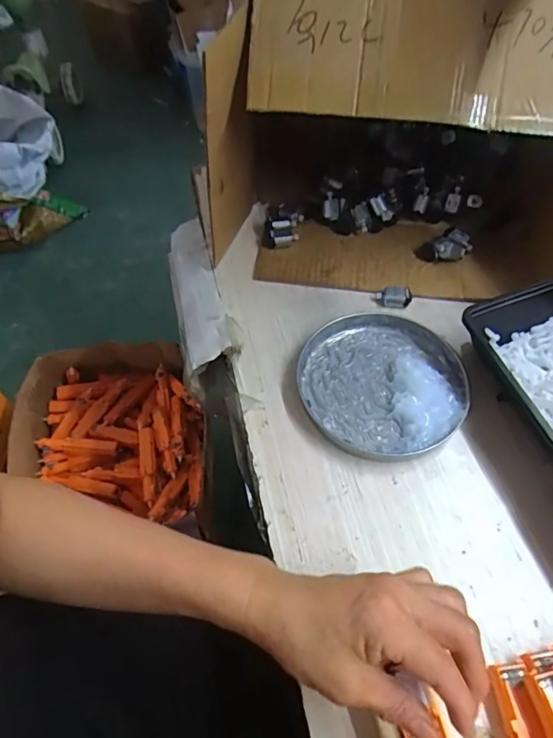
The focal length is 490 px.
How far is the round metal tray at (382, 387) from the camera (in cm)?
43.6
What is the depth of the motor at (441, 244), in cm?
52.6
